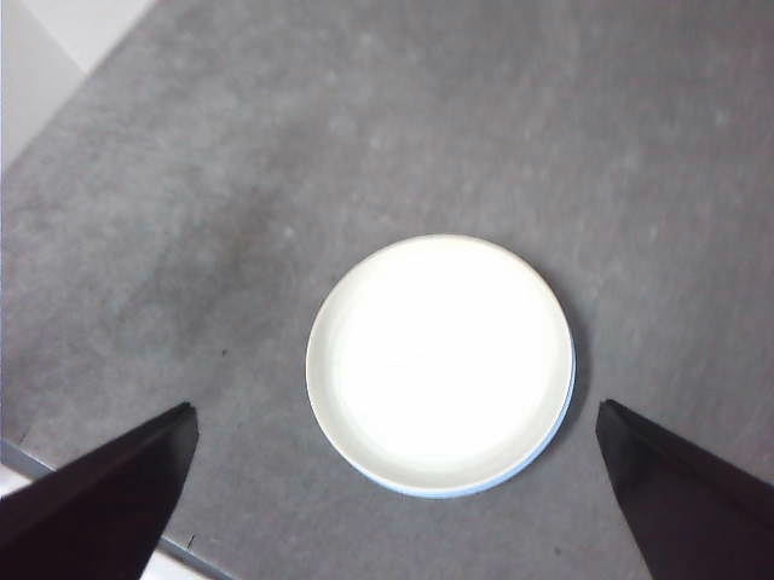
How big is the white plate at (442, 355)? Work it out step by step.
Actual size ≈ 20.3 cm
Opposite edges: (347, 459), (534, 272)
Size in the image = √((534 − 347)² + (459 − 272)²) = 264 px
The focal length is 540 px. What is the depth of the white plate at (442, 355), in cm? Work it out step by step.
Depth = focal length × actual size / size in the image = 540 × 20.3 / 264 = 41.5 cm
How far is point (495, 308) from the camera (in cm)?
45.0
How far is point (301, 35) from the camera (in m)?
0.71
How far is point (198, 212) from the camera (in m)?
0.60
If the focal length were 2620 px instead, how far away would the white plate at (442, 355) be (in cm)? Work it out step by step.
Depth = focal length × actual size / size in the image = 2620 × 20.3 / 264 = 201.5 cm
